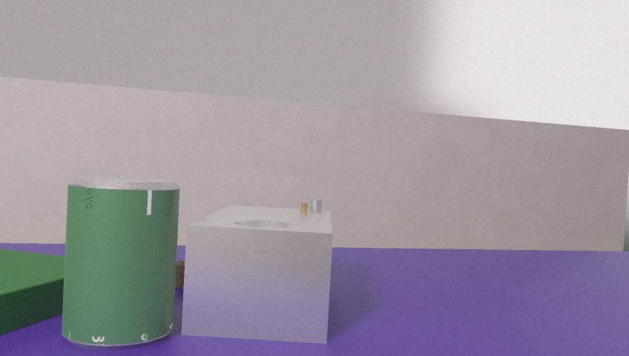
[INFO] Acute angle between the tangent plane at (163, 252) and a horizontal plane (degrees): 90°
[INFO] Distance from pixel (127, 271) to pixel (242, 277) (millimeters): 80 millimetres
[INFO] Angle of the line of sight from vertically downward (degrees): 88°
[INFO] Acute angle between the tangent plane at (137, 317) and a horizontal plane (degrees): 90°
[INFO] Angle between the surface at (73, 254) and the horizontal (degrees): 90°
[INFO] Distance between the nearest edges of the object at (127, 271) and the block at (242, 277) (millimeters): 6 millimetres
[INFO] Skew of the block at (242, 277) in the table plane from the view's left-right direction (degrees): 89°
